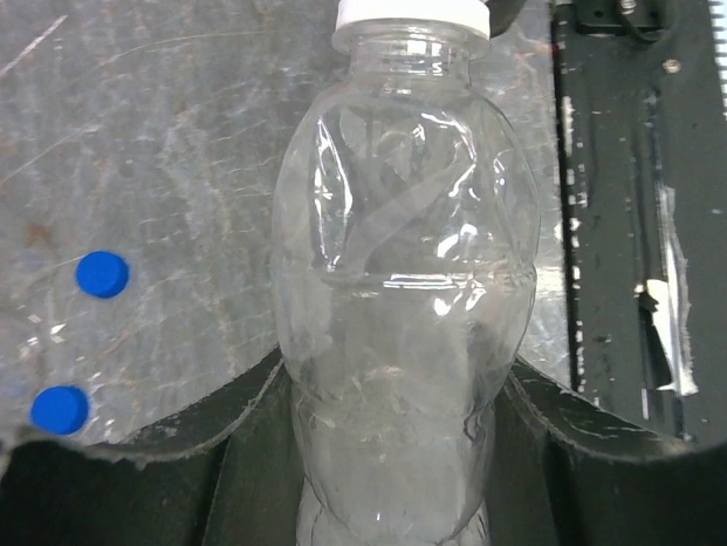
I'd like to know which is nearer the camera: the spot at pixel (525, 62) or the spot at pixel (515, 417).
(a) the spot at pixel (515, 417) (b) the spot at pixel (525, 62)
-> (a)
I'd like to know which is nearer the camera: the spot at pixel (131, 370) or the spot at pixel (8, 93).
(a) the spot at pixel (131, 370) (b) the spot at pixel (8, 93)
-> (a)
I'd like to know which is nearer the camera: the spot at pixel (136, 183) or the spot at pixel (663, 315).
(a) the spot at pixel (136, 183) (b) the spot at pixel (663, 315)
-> (b)
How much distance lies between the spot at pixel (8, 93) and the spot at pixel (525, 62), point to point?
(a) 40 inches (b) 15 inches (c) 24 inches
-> (b)
